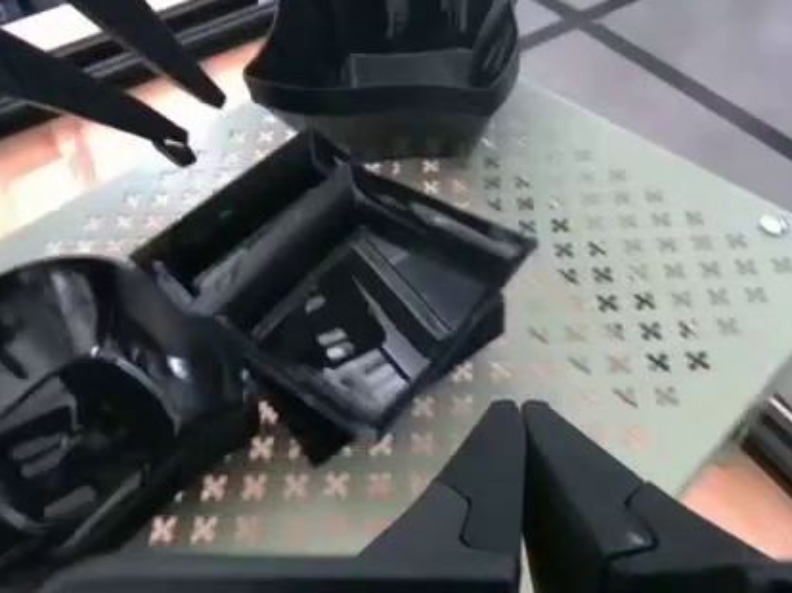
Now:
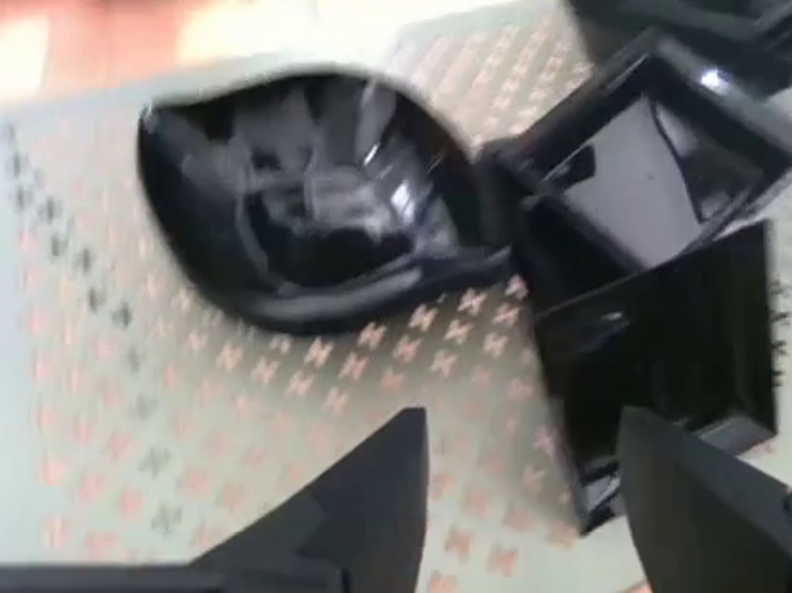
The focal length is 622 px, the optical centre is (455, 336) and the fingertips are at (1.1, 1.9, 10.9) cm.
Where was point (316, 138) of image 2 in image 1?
[25, 355]
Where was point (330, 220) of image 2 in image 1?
[76, 433]
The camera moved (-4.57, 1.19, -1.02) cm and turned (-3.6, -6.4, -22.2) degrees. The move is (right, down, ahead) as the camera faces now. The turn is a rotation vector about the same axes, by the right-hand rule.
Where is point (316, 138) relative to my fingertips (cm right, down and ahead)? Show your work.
Same point in image 1: (25, 355)
Lens distortion: small
Without the rotation = (25, 355) rotated by (3.6, 6.4, 22.2) degrees = (146, 175)
Shift in x = 146 - 316 = -170 px
Pixels from centre = 146 - 455 = -309 px
Depth = (focal length * move right - pixels from centre * move ahead) / shift = (622 * (-4.57) - (-309) * (-1.02)) / (-170) = (-2842.54 - 315.18) / (-170) = -3157.72 / (-170) = 18.6 cm
Right of the camera = (x - centre x) * depth / focal length = (316 - 455) * 18.6 / 622 = -4.2 cm
Down from the camera = (y - centre y) * depth / focal length = (138 - 336) * 18.6 / 622 = -5.9 cm
From the fingertips = (right, down, depth) - fingertips = (-4.2, -5.9, 18.6) - (1.1, 1.9, 10.9) = (-5.3, -7.8, 7.7) cm
Between the fingers? no
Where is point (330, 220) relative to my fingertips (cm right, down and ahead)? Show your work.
Same point in image 1: (76, 433)
Lens distortion: small
Without the rotation = (76, 433) rotated by (3.6, 6.4, 22.2) degrees = (164, 262)
Shift in x = 164 - 330 = -166 px
Pixels from centre = 164 - 455 = -291 px
Depth = (focal length * move right - pixels from centre * move ahead) / shift = (622 * (-4.57) - (-291) * (-1.02)) / (-166) = (-2842.54 - 296.82) / (-166) = -3139.36 / (-166) = 18.9 cm
Right of the camera = (x - centre x) * depth / focal length = (330 - 455) * 18.9 / 622 = -3.8 cm
Down from the camera = (y - centre y) * depth / focal length = (220 - 336) * 18.9 / 622 = -3.5 cm
From the fingertips = (right, down, depth) - fingertips = (-3.8, -3.5, 18.9) - (1.1, 1.9, 10.9) = (-4.9, -5.4, 8.0) cm
Between the fingers? no
